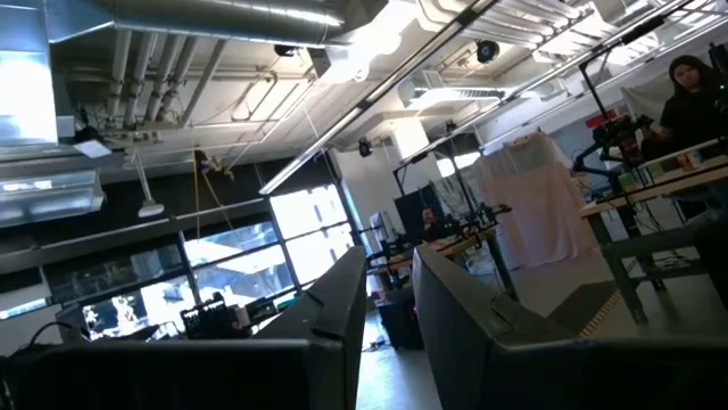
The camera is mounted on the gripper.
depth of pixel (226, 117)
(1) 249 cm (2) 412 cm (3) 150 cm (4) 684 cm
(2)
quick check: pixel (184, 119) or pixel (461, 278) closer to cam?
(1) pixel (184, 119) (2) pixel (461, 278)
(2)
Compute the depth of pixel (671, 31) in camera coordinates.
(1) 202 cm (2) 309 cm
(2)
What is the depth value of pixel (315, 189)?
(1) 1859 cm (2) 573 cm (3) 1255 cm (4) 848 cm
(2)
